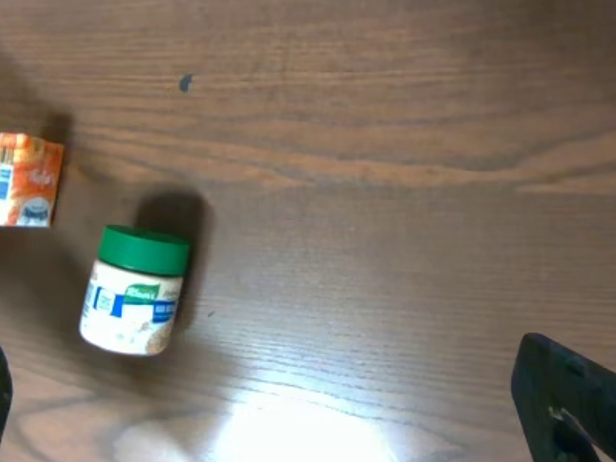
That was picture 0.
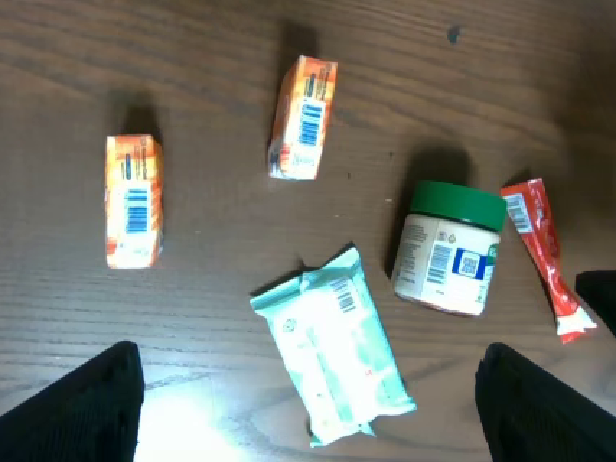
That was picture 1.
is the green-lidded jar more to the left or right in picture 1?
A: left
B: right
B
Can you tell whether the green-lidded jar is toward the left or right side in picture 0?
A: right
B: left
B
